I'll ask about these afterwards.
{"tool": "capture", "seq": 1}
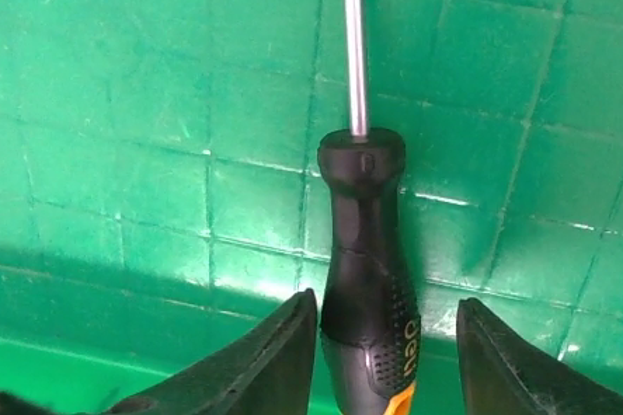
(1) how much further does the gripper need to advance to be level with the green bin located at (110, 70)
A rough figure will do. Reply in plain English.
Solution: The approach depth from the fingertips to the green bin located at (110, 70) is about 4 cm.
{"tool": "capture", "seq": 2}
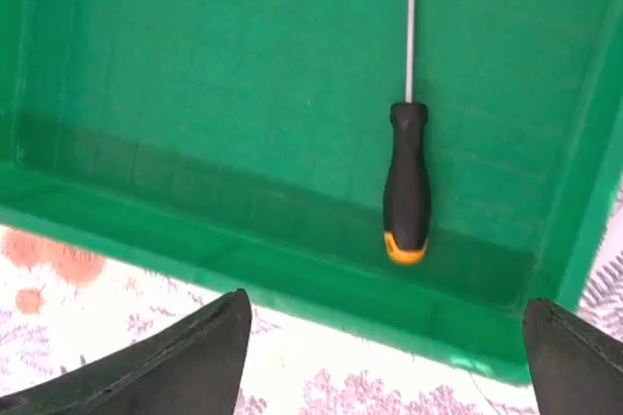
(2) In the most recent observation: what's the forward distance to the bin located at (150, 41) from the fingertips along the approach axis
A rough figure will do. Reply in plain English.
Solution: Moving straight along its axis, the tool tip reaches the level of the bin located at (150, 41) after 22 cm.
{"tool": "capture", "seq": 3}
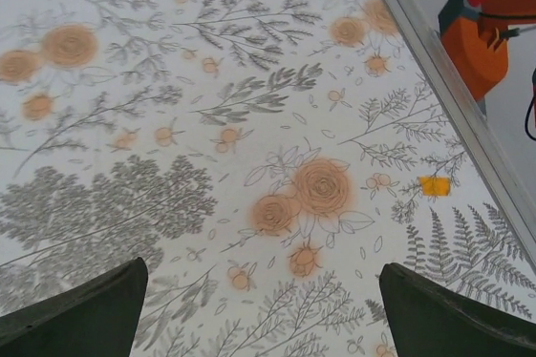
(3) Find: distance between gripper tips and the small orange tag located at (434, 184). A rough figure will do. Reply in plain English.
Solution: Straight-line range from the fingertips to the small orange tag located at (434, 184): 19 cm.
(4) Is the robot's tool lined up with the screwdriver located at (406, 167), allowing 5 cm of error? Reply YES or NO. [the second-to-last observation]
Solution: NO.
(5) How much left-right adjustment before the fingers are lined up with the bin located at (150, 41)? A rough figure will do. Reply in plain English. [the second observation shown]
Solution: Compared with the fingertips, the bin located at (150, 41) sits off to the side by 14 cm left.
